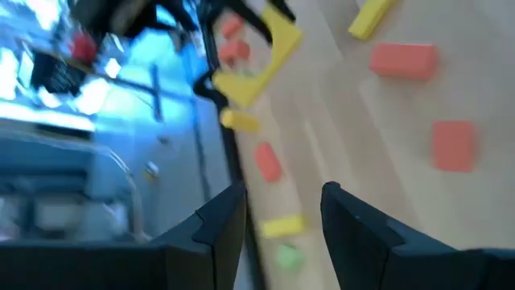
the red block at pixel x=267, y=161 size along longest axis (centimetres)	6.5
